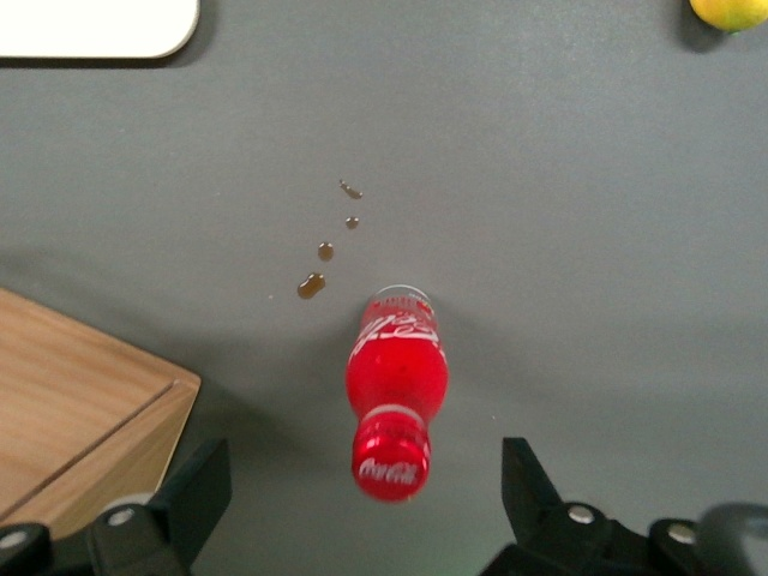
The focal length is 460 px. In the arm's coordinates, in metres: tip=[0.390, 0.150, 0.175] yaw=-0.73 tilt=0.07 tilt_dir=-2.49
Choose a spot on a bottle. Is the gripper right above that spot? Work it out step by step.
Bottle: pixel (397, 383)
Going straight down, the gripper lands at: (362, 435)
Error right in the picture ≈ 0.012 m
Error up in the picture ≈ 0.006 m
Picture right, in the arm's axes = (cos(yaw), sin(yaw)) = (cos(-0.73), sin(-0.73)) = (0.745, -0.667)
Picture up, in the arm's axes = (-sin(yaw), cos(yaw)) = (0.667, 0.745)
Move = error right × picture right + error up × picture up = 0.012 × (0.745, -0.667) + 0.006 × (0.667, 0.745) = (0.013, -0.004) m
Goal = tip + move = (0.390, 0.150) + (0.013, -0.004) = (0.403, 0.146) m
Distance to move = √(0.013² + (-0.004)²) = 0.014 m
Lined up (within 0.02 m)? 0.014 < 0.02, so yes
